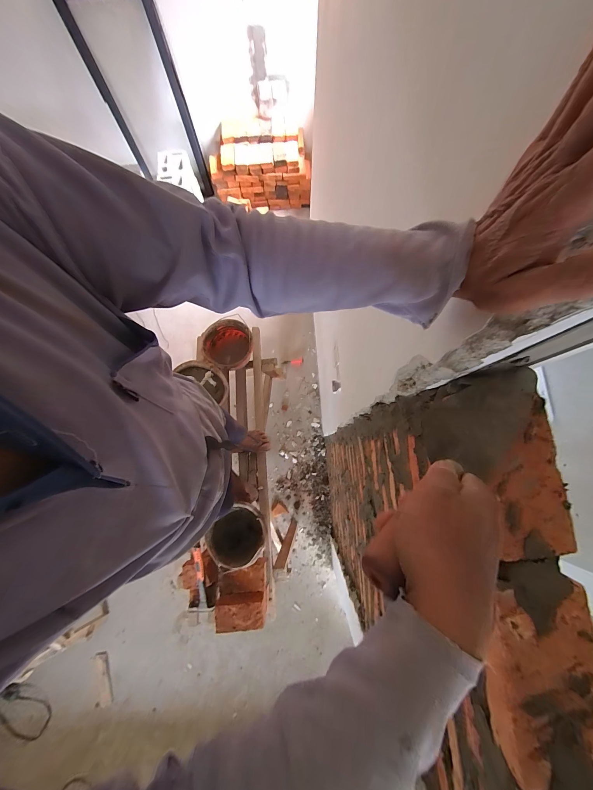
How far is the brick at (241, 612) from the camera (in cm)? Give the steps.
Edge pixels: (214, 612), (266, 612)
Actual size ≈ 20.3 cm
Size in the image = 266 - 214 = 52 px
Focal length ≈ 270 px
Distance = focal length * actual size / size in the image = 270 * 20.3 / 52 = 105.4 cm
